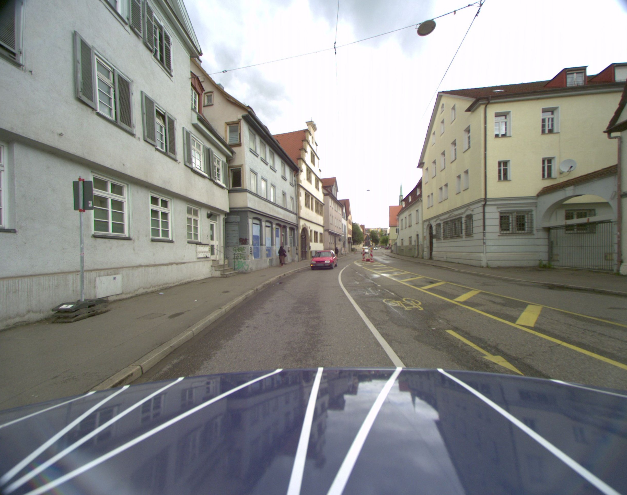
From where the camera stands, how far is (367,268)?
1840 centimetres

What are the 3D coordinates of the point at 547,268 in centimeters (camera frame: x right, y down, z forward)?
(1436, 128, 1370)

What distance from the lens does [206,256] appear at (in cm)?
1145

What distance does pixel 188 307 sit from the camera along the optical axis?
6454mm

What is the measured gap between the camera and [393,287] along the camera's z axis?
9.65m

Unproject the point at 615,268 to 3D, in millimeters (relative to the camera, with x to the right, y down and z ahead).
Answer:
(13800, 966, 10090)

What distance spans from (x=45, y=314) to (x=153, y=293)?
299 centimetres

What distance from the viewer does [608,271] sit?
1222 centimetres

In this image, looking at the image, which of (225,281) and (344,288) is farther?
(225,281)

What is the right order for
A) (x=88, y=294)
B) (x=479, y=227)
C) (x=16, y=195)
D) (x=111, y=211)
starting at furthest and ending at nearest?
1. (x=479, y=227)
2. (x=111, y=211)
3. (x=88, y=294)
4. (x=16, y=195)

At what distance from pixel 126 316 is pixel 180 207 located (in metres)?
5.29

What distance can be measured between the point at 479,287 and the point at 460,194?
11179 millimetres

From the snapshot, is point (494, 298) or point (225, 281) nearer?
point (494, 298)

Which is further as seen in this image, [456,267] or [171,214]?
[456,267]

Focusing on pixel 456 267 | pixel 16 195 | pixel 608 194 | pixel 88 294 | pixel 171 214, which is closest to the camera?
pixel 16 195

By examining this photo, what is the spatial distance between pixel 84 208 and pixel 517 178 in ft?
67.3

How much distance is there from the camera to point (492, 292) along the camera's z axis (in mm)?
8290

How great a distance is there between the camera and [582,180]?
11802mm

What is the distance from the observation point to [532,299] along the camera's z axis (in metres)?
7.12

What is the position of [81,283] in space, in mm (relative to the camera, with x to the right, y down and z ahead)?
(-5171, 814, 5377)

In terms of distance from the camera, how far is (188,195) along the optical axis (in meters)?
9.83

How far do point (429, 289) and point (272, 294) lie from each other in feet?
19.8

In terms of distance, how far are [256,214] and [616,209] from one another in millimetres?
18141
